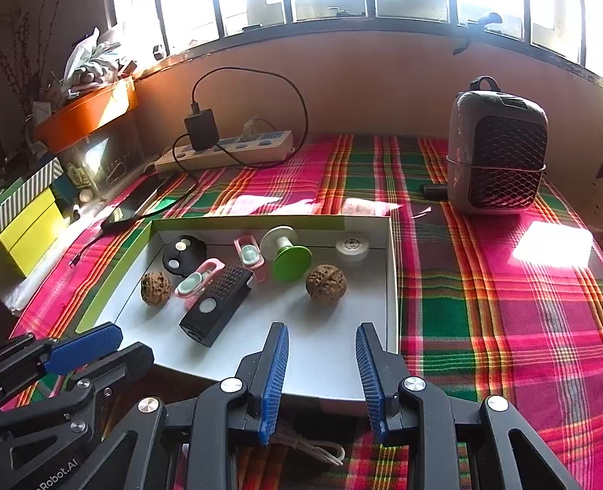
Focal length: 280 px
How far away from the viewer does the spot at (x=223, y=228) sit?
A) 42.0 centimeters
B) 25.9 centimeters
B
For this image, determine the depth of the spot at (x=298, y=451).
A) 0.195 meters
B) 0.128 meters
B
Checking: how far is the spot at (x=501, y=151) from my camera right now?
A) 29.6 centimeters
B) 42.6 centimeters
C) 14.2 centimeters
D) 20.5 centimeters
D
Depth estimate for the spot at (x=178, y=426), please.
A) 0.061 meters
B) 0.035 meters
A
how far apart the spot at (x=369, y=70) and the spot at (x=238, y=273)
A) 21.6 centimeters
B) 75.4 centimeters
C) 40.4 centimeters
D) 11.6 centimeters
C
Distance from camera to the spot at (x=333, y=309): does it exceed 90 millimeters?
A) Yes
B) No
A
